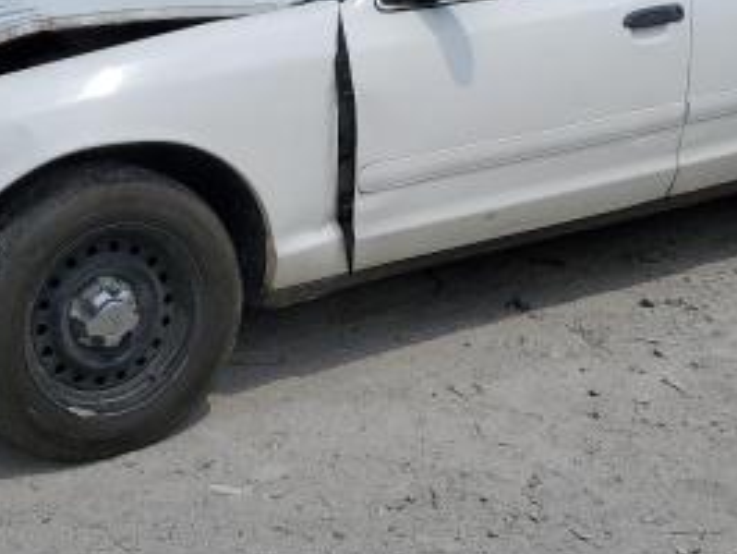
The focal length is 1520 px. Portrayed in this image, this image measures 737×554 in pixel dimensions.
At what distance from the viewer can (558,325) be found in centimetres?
491

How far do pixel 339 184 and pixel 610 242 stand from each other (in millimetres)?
1830

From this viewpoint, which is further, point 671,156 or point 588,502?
point 671,156

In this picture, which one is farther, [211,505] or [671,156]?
[671,156]

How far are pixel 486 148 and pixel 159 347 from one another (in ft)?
3.70

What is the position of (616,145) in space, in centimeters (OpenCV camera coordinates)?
(77, -41, 473)

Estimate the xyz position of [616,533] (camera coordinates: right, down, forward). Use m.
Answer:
(0.58, 0.60, 3.68)

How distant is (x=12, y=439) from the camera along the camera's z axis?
3796 mm

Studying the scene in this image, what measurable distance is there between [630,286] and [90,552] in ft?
7.81

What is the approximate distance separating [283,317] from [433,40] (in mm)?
1186

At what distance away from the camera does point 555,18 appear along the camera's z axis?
14.7 ft

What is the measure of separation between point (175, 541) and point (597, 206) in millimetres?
1869

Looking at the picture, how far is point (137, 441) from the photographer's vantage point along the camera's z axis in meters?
3.98

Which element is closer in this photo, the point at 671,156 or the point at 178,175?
the point at 178,175

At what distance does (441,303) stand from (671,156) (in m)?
0.89

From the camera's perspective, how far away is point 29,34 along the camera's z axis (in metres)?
3.73

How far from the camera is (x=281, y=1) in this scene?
412cm

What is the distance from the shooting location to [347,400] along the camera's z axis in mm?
4354

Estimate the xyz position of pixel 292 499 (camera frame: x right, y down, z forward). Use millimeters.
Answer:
(-189, 547, 3811)

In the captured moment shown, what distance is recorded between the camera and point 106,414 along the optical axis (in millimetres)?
3885

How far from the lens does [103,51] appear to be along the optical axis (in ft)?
12.4
